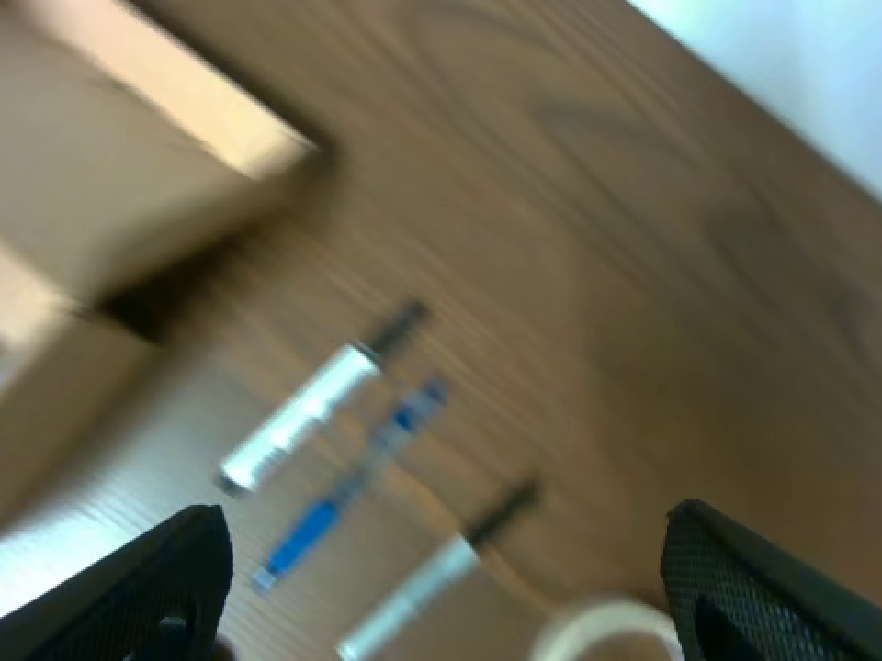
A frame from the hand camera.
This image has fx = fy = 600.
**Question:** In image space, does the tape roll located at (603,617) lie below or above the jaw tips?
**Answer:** The tape roll located at (603,617) appears below the jaw tips in the camera image.

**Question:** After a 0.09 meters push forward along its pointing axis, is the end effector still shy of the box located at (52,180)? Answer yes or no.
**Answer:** yes

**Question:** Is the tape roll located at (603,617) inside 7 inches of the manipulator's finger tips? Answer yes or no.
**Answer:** no

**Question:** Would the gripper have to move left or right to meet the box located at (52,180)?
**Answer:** The box located at (52,180) is positioned to the gripper's left.

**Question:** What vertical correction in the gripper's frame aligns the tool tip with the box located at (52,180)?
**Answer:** The up/down offset of the box located at (52,180) from the tool axis, in the gripper frame, is 0.022 meters up.

